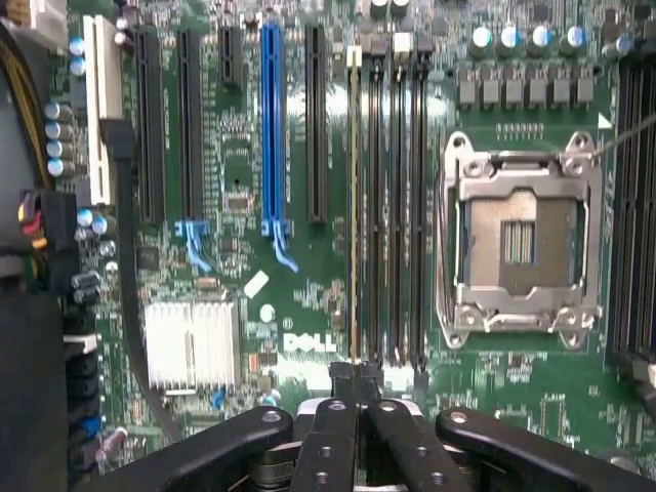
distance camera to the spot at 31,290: 7.2 in.
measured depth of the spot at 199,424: 8.3 in.
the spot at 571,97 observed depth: 7.3 in.
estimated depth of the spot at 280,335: 8.1 in.
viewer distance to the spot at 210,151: 7.9 in.
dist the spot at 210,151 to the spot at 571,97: 6.8 in.
